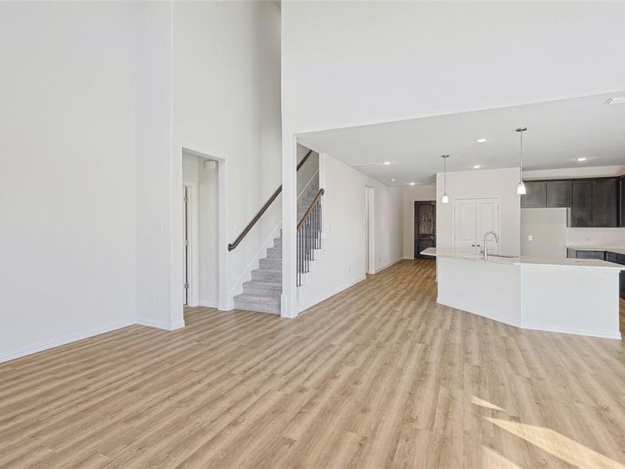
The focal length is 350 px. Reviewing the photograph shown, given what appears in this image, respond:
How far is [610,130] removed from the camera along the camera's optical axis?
4.69m

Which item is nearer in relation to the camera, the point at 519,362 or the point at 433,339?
the point at 519,362

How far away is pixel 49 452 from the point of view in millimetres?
2112

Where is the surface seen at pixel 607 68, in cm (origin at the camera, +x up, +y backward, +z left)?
(155, -336, -275)

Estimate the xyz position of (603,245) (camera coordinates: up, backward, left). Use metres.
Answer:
(-0.23, -7.38, -5.97)

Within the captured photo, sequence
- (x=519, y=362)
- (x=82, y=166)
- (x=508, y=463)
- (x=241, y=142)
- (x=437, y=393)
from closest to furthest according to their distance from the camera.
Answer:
1. (x=508, y=463)
2. (x=437, y=393)
3. (x=519, y=362)
4. (x=82, y=166)
5. (x=241, y=142)

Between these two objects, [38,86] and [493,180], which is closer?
[38,86]

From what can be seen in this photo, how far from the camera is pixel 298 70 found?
4.95 metres

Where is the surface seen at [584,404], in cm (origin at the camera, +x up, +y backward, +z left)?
(-128, -271, -205)

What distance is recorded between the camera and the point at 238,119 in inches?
235

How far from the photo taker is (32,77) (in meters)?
3.73

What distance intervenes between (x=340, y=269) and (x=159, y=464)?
17.8 feet

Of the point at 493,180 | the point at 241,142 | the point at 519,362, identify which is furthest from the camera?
the point at 493,180

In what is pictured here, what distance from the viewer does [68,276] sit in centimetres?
412

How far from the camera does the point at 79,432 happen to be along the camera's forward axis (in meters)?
2.32

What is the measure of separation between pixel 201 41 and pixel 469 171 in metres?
5.96

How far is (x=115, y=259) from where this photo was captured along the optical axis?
465 centimetres

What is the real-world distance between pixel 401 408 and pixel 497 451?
67 cm

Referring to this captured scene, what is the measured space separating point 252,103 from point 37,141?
11.4ft

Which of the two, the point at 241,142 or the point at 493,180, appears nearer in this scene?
the point at 241,142

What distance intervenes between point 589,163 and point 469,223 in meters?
2.42

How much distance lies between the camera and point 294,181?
17.5ft

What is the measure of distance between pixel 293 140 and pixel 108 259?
2994 millimetres
